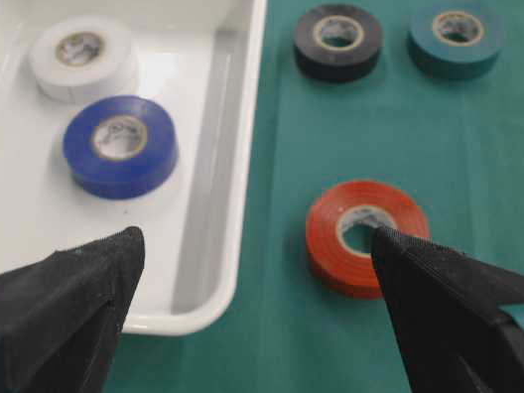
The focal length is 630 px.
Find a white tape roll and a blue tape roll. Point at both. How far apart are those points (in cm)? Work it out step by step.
White tape roll: at (82, 60), depth ~ 47.8 cm
Blue tape roll: at (120, 144), depth ~ 44.0 cm
Offset in the image plane ~ 7.8 cm
Depth offset = 47.8 - 44.0 = 3.8 cm
Distance = sqrt(offset in the image plane**2 + depth offset**2) = sqrt(7.8**2 + 3.8**2) = 8.7 cm
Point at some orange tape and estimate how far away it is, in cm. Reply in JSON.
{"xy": [360, 201], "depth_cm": 39.6}
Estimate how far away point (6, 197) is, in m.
0.426
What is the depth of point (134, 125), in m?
0.431
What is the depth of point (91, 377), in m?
0.132
